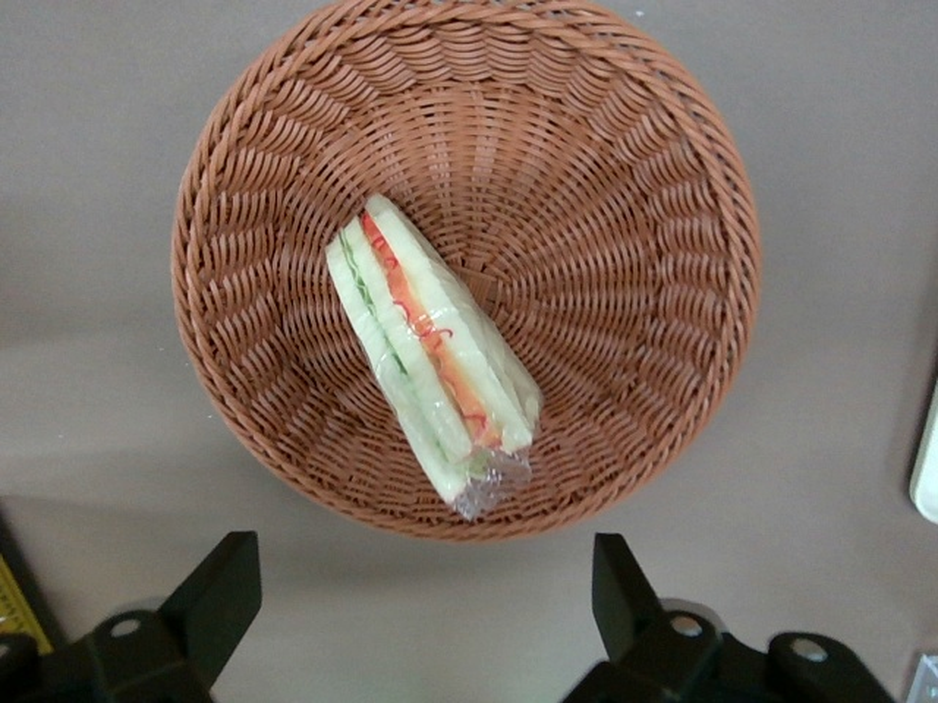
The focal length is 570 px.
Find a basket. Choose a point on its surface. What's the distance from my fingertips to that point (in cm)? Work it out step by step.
Where the fingertips would meet: at (430, 541), depth ≈ 16.3 cm
Basket: at (554, 153), depth ≈ 29.3 cm
Forward = object depth − fingertip depth = 29.3 − 16.3 = 13.0 cm
Right of the fingertips ≈ 5.4 cm
Down from the fingertips ≈ -15.9 cm
Total distance = √(forward² + right² + down²) = √(13.0² + 5.4² + (-15.9)²) = 21.2 cm
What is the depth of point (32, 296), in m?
0.34
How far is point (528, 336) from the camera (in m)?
0.34
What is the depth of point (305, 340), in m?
0.34
